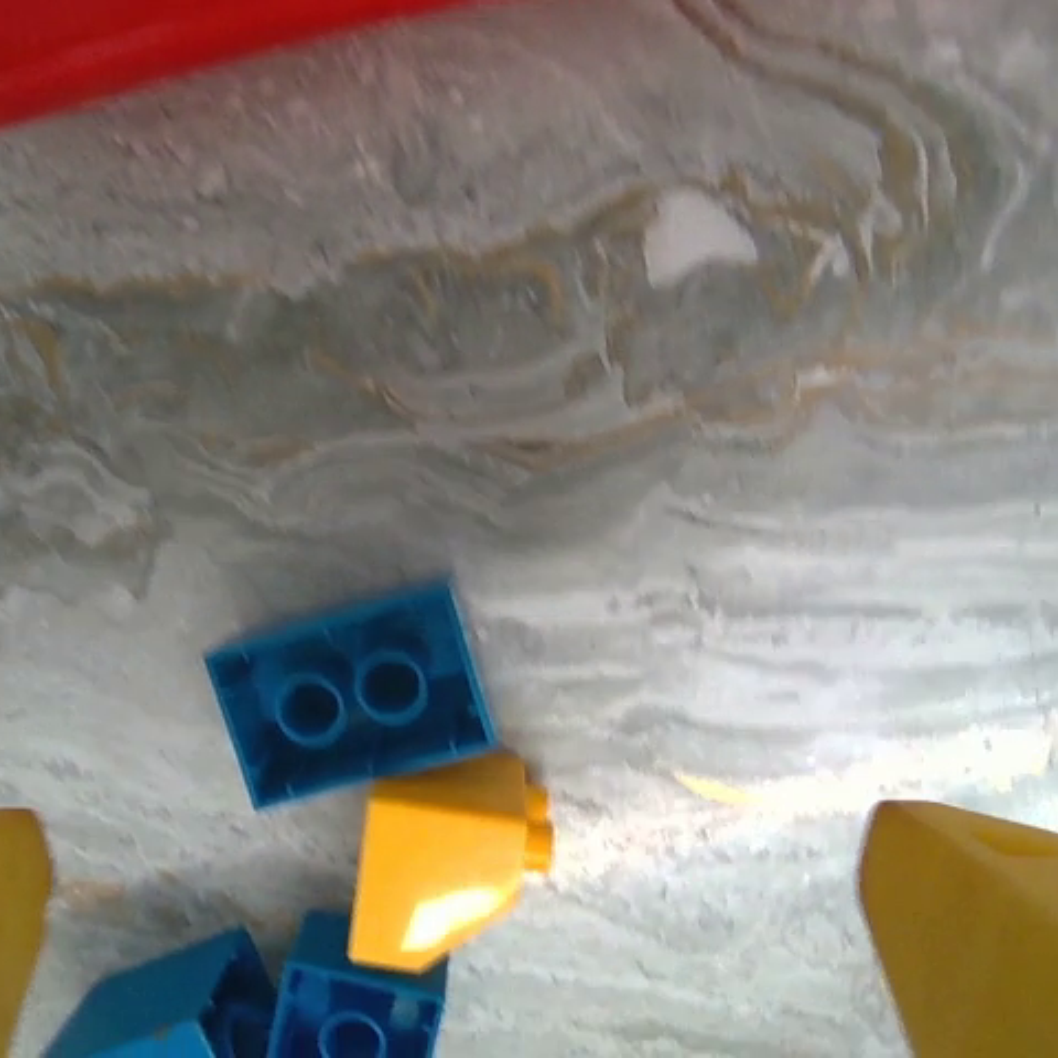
Input: Pushing it away from the image centre, which direction does the blue brick at x=351, y=693 go: left or right?
Output: left
Input: If the screen darkens row by row starting at the top, which of the orange sloped brick at x=448, y=860 or the blue brick at x=351, y=693 goes dark first?
Output: the blue brick
